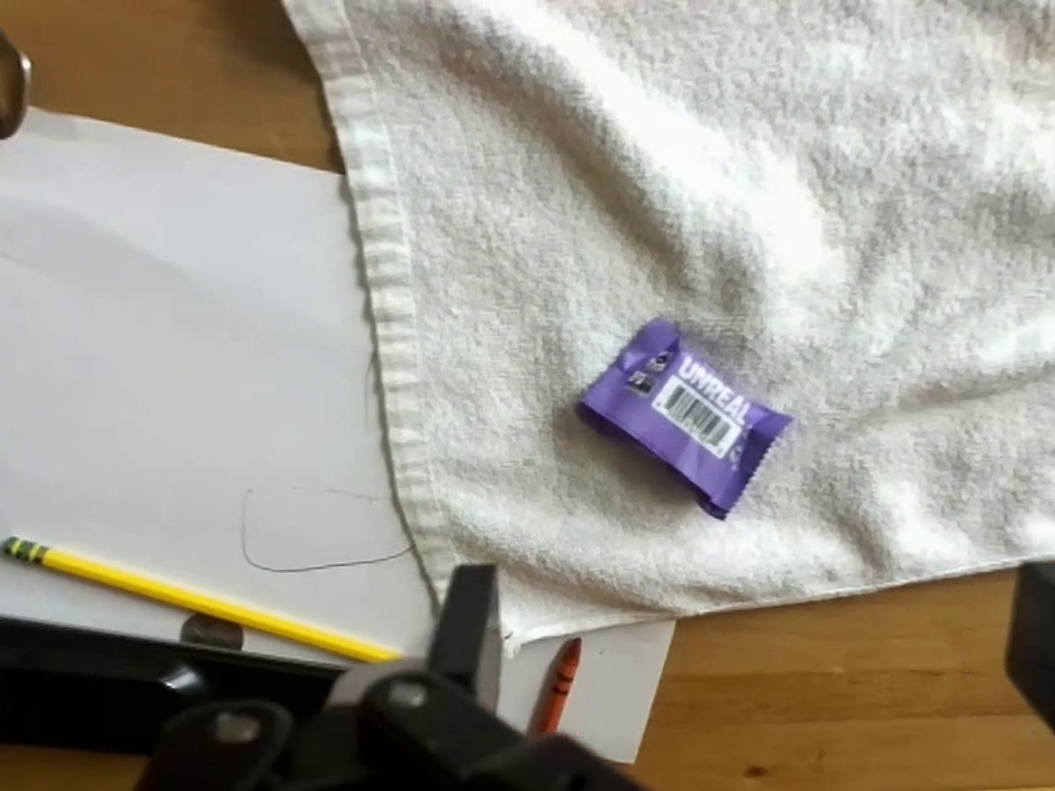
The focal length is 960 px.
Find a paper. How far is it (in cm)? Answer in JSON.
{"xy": [156, 326], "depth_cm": 34.5}
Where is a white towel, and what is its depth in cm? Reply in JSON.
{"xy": [982, 260], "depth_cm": 35.0}
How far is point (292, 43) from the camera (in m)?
0.315
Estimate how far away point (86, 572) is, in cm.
37.1
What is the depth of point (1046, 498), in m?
0.385
